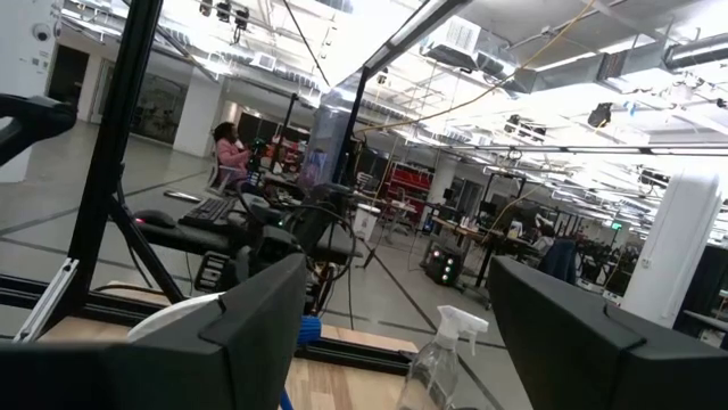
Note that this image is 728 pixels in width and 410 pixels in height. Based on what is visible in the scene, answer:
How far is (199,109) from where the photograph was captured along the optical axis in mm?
5457

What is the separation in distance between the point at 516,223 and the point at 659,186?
7.261 ft

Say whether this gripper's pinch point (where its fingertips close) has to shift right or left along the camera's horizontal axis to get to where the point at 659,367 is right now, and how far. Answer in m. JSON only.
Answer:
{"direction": "right", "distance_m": 0.031}

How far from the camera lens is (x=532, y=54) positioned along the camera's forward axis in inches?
160.90

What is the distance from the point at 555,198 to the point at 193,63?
5.675 m

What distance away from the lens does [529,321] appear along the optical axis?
84 millimetres

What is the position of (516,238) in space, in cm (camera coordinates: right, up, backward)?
(206.0, -41.7, -500.0)

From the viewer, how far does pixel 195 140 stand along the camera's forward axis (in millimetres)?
5514

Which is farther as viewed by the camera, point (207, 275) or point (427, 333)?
point (427, 333)

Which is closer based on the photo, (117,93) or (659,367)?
(659,367)

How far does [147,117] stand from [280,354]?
20.935 feet

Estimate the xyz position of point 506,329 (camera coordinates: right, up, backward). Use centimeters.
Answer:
(3.6, -3.1, -9.3)

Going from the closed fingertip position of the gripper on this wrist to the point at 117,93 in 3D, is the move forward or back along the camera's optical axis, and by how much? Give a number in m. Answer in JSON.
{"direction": "forward", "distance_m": 0.527}

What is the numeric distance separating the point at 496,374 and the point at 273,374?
3521 millimetres

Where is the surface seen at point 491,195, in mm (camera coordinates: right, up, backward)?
(1937, 188, -5632)

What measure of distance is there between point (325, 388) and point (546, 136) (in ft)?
18.831

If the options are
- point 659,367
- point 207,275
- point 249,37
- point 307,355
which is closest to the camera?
point 659,367

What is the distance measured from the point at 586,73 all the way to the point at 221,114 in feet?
15.513

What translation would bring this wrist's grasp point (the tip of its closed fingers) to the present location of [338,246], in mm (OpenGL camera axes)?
(-102, -117, -1185)

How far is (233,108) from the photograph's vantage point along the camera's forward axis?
5441mm

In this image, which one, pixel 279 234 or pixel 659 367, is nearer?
pixel 659 367

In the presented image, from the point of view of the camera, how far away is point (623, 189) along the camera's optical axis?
536.7cm

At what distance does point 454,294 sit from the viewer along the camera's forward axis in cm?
505.5

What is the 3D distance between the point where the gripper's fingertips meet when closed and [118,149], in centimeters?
71.5

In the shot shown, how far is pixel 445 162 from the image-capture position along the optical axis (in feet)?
18.671

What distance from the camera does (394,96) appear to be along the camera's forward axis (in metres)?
5.335

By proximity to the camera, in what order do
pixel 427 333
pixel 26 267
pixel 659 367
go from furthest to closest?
pixel 427 333, pixel 26 267, pixel 659 367
